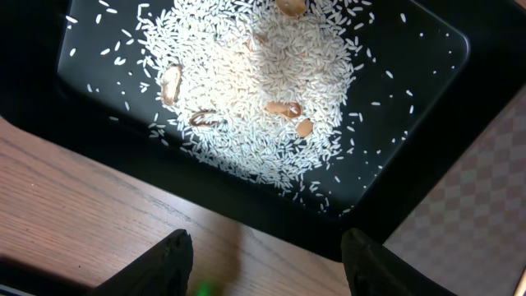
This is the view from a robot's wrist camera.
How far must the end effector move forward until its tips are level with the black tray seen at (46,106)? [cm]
Approx. 10.1 centimetres

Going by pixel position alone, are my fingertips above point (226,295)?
Yes

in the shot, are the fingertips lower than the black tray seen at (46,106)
Yes

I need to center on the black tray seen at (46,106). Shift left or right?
Left

